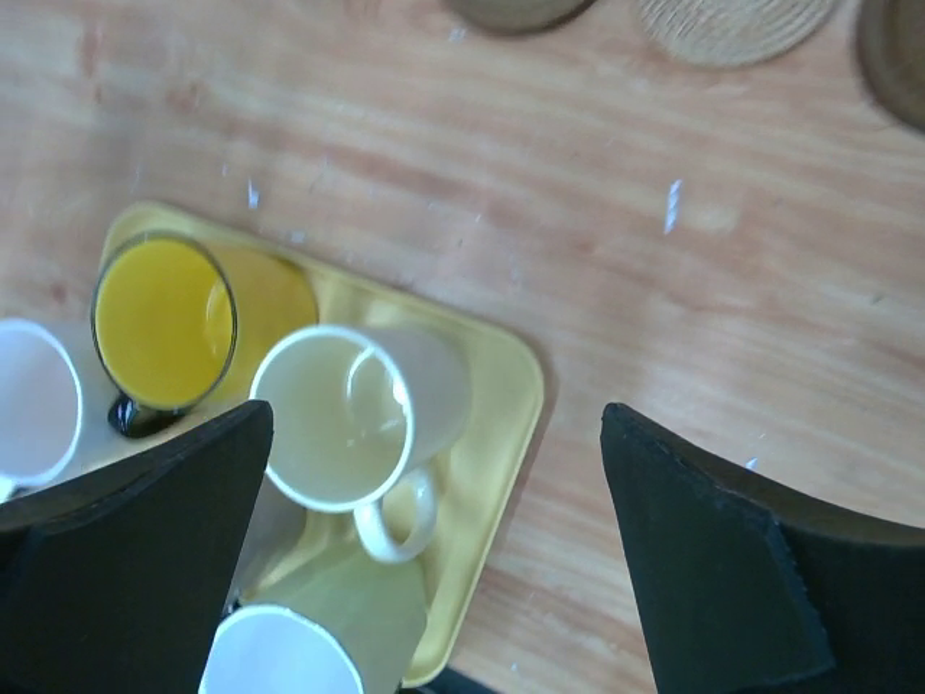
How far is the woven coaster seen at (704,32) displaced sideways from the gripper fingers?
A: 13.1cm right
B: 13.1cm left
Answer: A: 13.1cm right
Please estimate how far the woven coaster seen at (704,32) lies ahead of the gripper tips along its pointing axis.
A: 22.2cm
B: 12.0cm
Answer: A: 22.2cm
